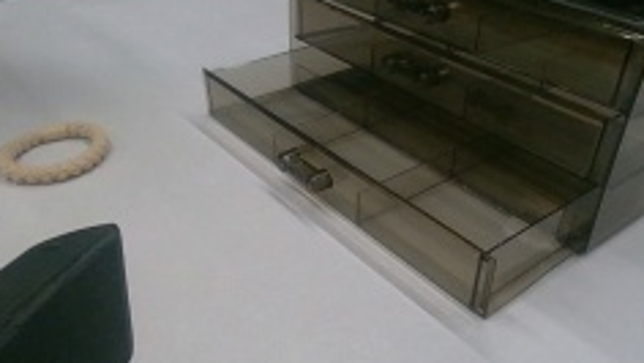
Question: How much distance separates the camera from point 58,203? Tell me briefly.
Answer: About 11.6 inches from the camera.

Question: How far from the camera would you say point 282,162 is? Answer in a sentence.
Answer: It's 12.1 inches away.

Question: What's the depth to point 571,34? Answer in a sentence.
Answer: Point 571,34 sits about 9.3 inches away.

Question: I'm trying to tell which is farther from the camera, point 137,274 or point 151,195. Answer in a sentence.
Answer: Point 151,195 is the more distant one.

Question: From the camera, how far is point 620,69? Answer in a sentence.
Answer: I'd say 8.9 inches.

Question: Are the camera and point 347,94 less than 30 inches apart? Return a boolean.
Answer: True

Question: In three-dimensional space, how far apart are point 282,162 and point 620,69? Tell me briefly.
Answer: Somewhere around 6.4 inches.

